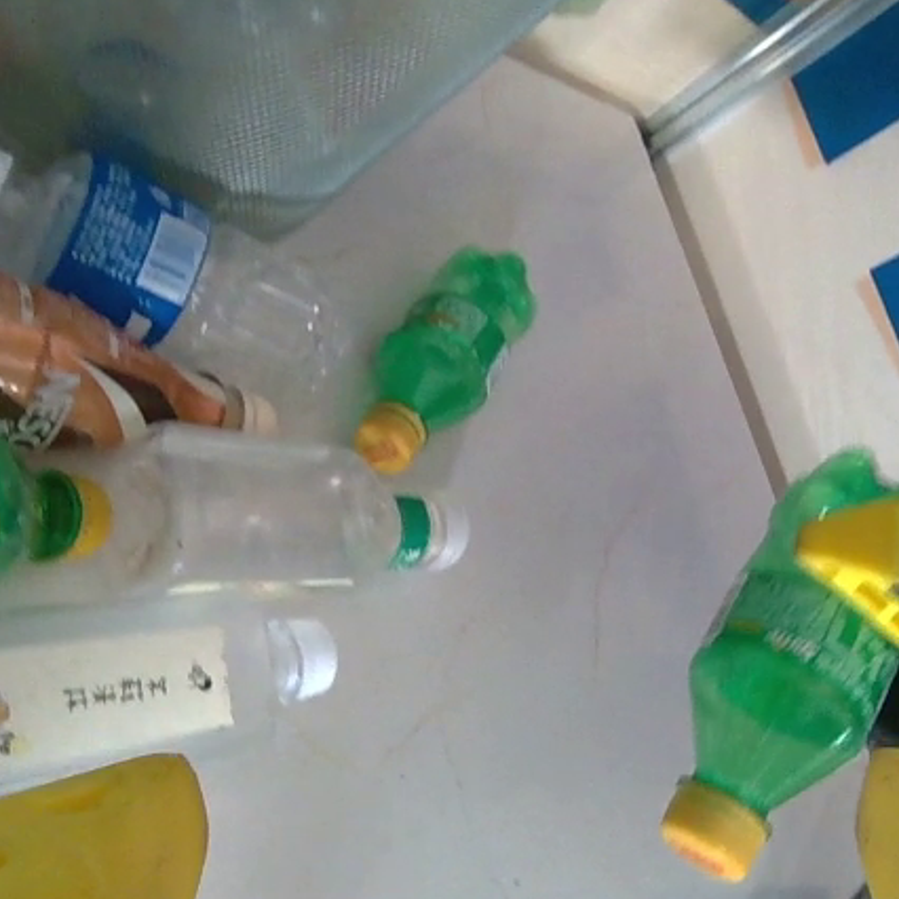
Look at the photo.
Query: If the gripper ignored the item closer to the image's bottom edge, which of the loose green bottle at (454, 351) or the white-labelled bottle at (53, 710) would it pick?
Result: The loose green bottle
Query: If a laser dot intended for the loose green bottle at (454, 351) fell on the white-labelled bottle at (53, 710), would the dot be off to the left or right of where it should be?
Result: Left
Query: A vertical partition drawn in the image halfway between the white-labelled bottle at (53, 710) and the loose green bottle at (454, 351) splits the picture in two. Which part holds the white-labelled bottle at (53, 710): left or right?
Result: Left
Query: Suppose a person claims the loose green bottle at (454, 351) is farther from the lens than the white-labelled bottle at (53, 710). Is that person right or wrong?
Result: Right
